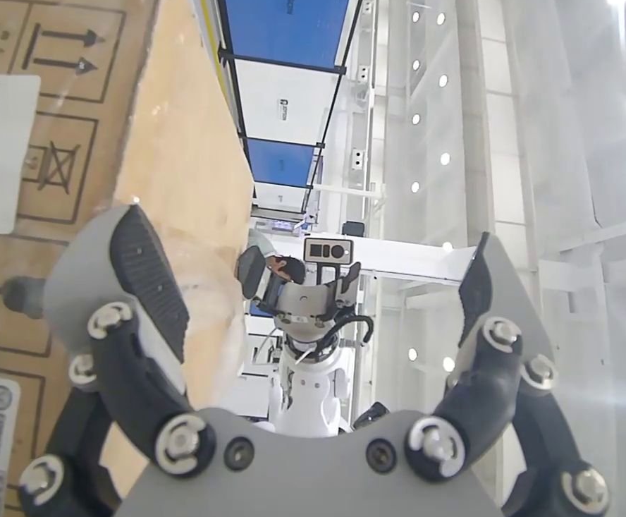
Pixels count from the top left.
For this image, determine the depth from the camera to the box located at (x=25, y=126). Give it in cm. About 9.4 cm
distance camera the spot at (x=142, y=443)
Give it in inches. About 2.7 in
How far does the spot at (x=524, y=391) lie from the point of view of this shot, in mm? About 79 mm
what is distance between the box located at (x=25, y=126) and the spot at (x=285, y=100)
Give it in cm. About 360.4 cm
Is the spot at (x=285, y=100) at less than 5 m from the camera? Yes
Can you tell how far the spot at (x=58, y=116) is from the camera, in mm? About 95 mm
